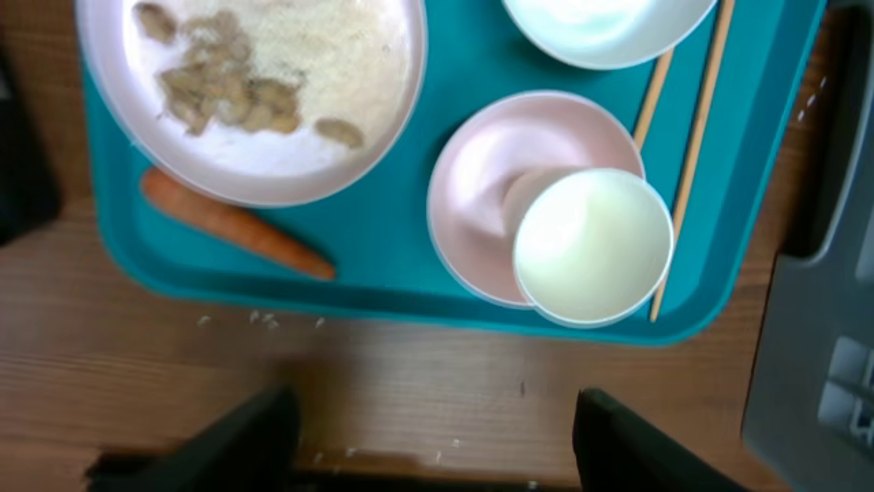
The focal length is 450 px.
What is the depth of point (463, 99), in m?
0.270
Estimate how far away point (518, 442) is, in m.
0.346
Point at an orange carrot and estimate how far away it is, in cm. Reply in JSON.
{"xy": [210, 216], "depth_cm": 26.1}
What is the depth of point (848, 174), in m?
0.253
